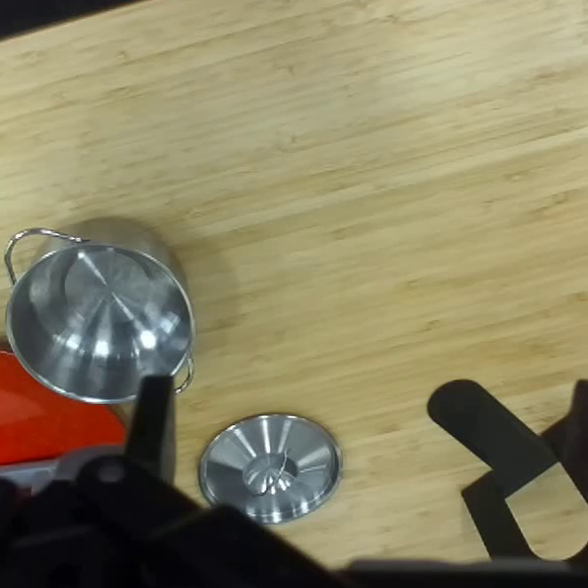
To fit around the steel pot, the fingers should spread twelve centimetres.
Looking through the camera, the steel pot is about fifty-three centimetres away.
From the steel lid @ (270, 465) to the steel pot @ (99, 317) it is twenty centimetres.
